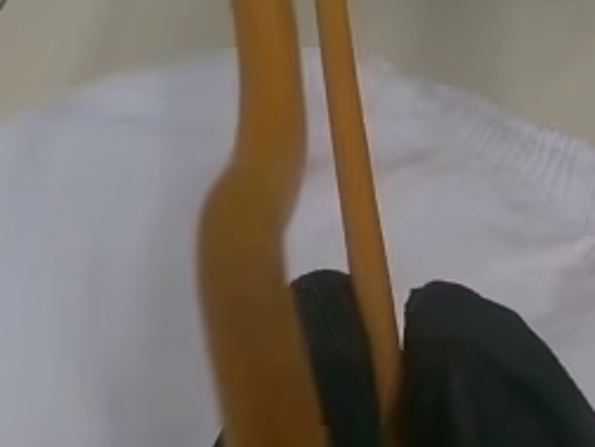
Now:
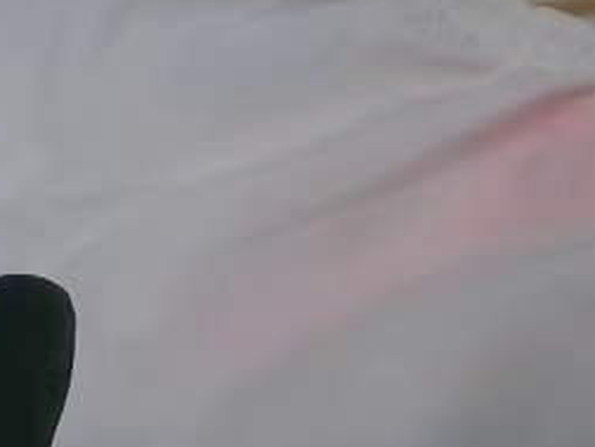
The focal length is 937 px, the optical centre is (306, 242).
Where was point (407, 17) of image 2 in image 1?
[461, 170]
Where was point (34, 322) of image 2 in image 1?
on the gripper
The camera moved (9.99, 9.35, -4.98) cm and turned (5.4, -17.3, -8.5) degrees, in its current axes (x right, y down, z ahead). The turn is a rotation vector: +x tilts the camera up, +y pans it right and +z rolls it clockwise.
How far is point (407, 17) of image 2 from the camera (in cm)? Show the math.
In image 1: (461, 170)
Lens distortion: small
With the camera's turn undone = (461, 170) rotated by (-5.4, 17.3, 8.5) degrees = (779, 305)
Disparity in x = 779 - 407 = 372 px
Pixels from centre = 779 - 306 = 473 px
Depth = (focal length * move right - pixels from centre * move ahead) / disparity = (937 * 9.99 - 473 * (-4.98)) / 372 = (9360.63 - (-2355.54)) / 372 = 11716.17 / 372 = 31.5 cm
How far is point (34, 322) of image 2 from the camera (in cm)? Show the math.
In image 1: it moves with the camera, so can't triangulate
Depth: about 9.2 cm
